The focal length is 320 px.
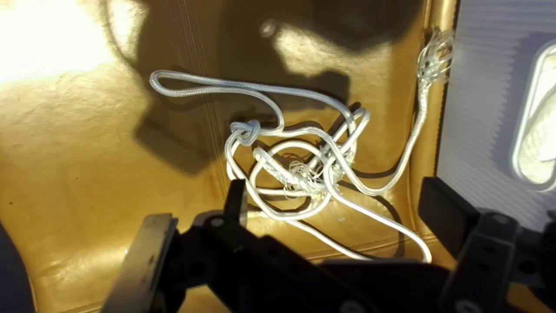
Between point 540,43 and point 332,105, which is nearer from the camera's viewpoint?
point 540,43

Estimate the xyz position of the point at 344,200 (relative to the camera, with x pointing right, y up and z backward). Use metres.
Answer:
(0.073, -0.048, -0.349)

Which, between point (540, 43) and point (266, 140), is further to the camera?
point (266, 140)

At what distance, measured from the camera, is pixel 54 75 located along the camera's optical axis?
265 millimetres

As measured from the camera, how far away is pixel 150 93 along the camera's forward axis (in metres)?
0.288

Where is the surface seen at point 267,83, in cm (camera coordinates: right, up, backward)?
(-1.0, 6.9, -30.2)

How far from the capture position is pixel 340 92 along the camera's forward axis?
0.313 metres

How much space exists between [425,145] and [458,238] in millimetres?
236

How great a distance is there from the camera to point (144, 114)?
29.4cm

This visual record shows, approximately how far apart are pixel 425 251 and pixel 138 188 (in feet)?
1.041

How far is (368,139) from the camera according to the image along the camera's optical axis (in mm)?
335

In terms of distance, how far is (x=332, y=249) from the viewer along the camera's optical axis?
0.377 m

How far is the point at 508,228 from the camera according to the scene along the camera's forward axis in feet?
0.347

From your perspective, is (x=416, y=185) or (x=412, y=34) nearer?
(x=412, y=34)

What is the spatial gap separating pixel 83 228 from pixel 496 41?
0.405 meters

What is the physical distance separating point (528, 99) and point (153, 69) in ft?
0.970

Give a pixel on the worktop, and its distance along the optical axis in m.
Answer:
(109, 183), 0.311 m

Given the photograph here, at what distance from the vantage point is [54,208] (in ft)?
1.003

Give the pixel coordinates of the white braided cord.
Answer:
(303,178)
